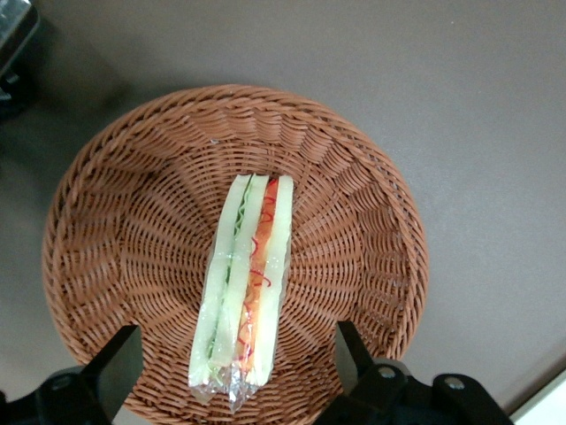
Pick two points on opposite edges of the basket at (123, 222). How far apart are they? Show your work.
Physical span ≈ 28.6 cm
Opposite edges: (42, 255), (427, 255)
Span in pixels = 427 - 42 = 385 px
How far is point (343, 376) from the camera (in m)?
0.127
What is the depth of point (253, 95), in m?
0.230
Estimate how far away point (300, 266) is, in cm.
29.9
